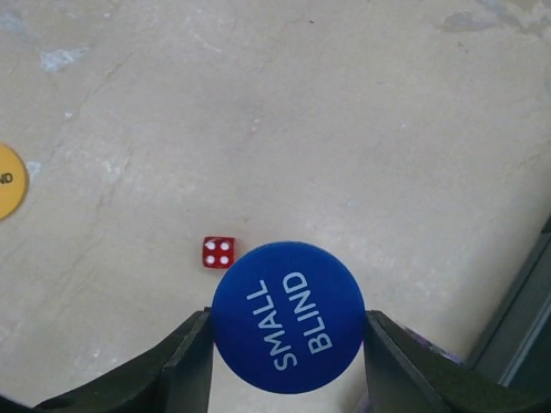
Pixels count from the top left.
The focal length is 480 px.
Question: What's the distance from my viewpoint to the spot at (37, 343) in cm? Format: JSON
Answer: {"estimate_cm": 28.4}

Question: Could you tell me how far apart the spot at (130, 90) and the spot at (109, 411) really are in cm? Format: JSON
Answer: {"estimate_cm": 25.5}

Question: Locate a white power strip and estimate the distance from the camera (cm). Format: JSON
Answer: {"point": null, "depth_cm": null}

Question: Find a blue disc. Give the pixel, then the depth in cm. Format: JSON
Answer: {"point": [287, 310], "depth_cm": 14.7}

